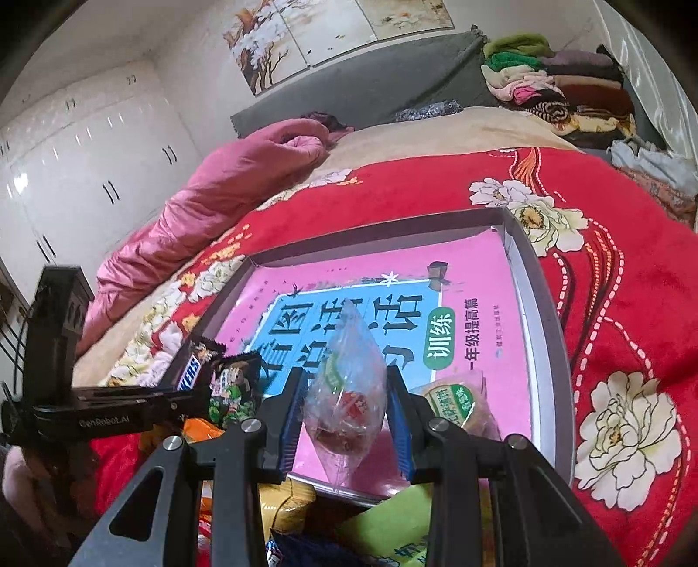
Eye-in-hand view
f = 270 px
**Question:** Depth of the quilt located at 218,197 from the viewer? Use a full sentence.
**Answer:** From where the picture was taken, the quilt located at 218,197 is about 66.5 cm away.

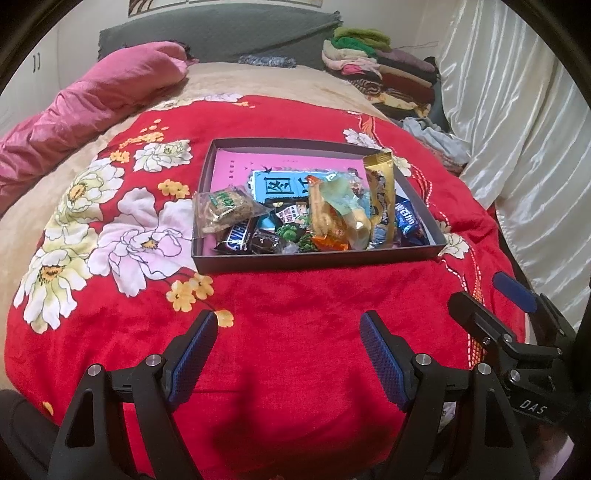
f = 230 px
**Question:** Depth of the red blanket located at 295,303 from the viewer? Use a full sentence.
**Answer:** From where the picture was taken, the red blanket located at 295,303 is about 20.4 cm away.

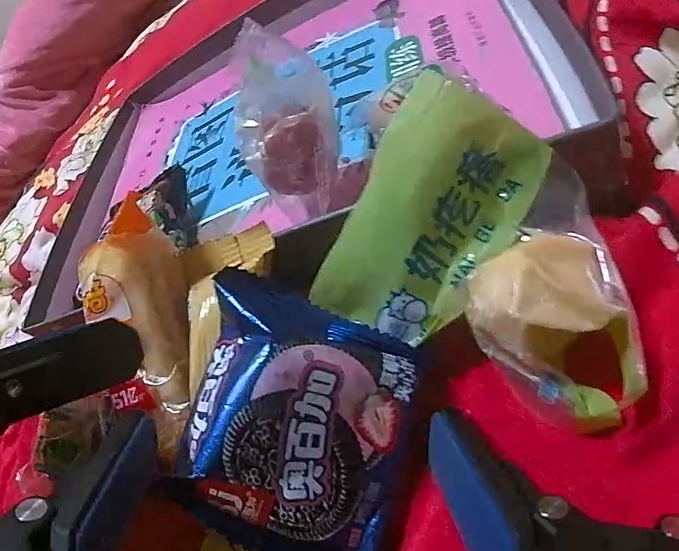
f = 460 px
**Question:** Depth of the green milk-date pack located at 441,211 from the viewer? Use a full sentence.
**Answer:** From where the picture was taken, the green milk-date pack located at 441,211 is about 11.0 cm away.

